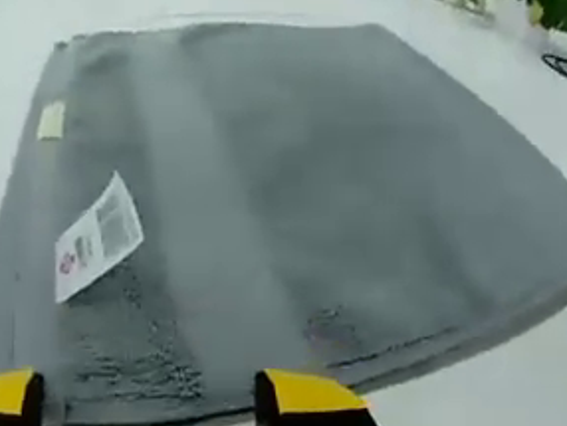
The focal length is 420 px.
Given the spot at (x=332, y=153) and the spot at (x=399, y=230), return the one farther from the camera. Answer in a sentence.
For the spot at (x=332, y=153) versus the spot at (x=399, y=230), the deeper object is the spot at (x=332, y=153).

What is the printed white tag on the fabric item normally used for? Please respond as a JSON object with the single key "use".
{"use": "providing information about the item, such as care instructions or fabric content"}

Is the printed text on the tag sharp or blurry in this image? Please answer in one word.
Blurry

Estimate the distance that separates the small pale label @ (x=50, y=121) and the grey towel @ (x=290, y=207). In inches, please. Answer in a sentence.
Measured point to point, the small pale label @ (x=50, y=121) and the grey towel @ (x=290, y=207) are 6.4 inches apart.

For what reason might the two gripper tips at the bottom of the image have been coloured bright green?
The gripper tips are not green; they are yellow and black.

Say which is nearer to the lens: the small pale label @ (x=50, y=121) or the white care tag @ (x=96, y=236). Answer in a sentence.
Looking at the small pale label @ (x=50, y=121) and the white care tag @ (x=96, y=236), the camera sits closer to the white care tag.

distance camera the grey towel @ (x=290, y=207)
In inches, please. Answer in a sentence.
The distance between the camera and the grey towel @ (x=290, y=207) comes out to 8.3 inches.

